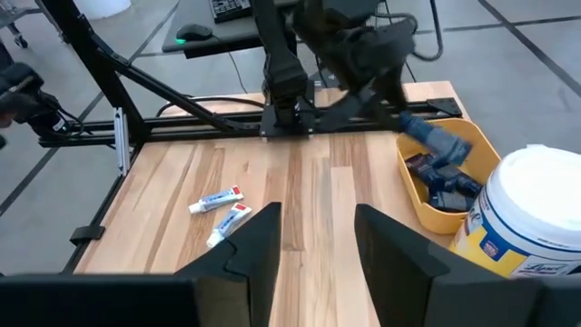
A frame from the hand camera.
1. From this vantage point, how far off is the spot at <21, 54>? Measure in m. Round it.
About 3.39 m.
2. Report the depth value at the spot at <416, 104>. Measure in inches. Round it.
About 27 in.
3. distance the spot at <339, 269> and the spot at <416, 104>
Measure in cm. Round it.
About 44 cm.
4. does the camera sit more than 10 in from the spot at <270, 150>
Yep.
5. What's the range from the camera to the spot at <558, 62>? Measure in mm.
About 2191 mm.
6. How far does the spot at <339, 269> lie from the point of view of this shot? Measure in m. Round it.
About 0.46 m.
